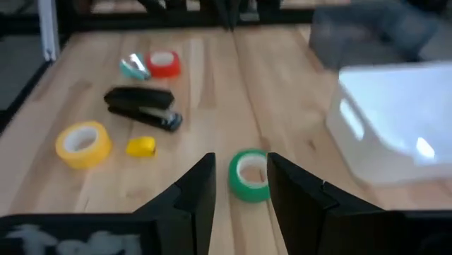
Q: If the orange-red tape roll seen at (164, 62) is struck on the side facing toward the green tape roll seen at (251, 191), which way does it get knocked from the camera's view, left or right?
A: left
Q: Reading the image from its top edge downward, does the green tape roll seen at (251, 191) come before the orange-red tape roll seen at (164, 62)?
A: no
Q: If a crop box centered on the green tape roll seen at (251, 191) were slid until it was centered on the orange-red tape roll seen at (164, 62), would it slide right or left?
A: left
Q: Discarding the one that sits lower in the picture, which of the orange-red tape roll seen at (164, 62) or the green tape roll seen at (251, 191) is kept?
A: the orange-red tape roll
